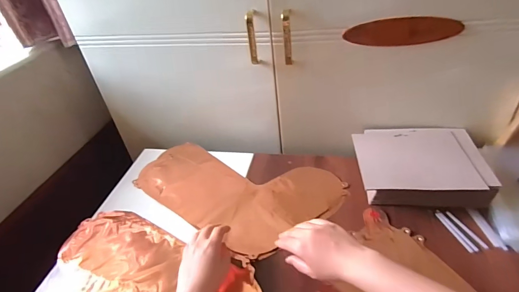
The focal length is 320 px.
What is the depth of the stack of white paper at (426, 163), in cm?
60.9
